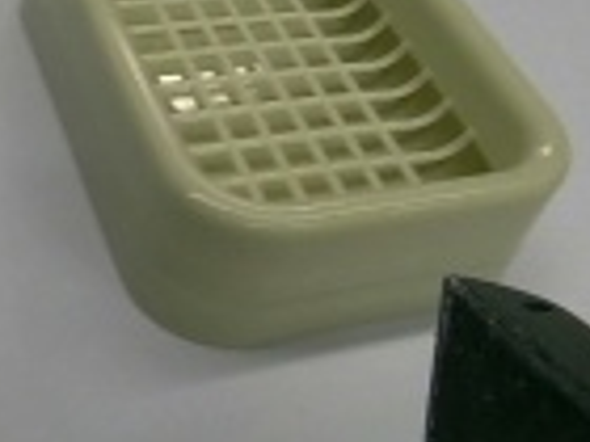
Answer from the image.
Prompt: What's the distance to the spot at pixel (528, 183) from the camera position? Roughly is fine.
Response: Depth: 18 centimetres.

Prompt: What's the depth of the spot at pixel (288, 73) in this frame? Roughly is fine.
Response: Maybe 21 centimetres.

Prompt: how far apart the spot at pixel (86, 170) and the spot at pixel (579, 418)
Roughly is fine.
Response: Somewhere around 13 centimetres.

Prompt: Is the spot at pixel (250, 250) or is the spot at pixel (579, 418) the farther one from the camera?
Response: It's the spot at pixel (250, 250).

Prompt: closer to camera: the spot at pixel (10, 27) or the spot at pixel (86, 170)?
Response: That's the spot at pixel (86, 170).

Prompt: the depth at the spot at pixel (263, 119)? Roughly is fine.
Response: Close to 20 centimetres.

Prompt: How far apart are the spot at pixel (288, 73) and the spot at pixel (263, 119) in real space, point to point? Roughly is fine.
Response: ~2 centimetres

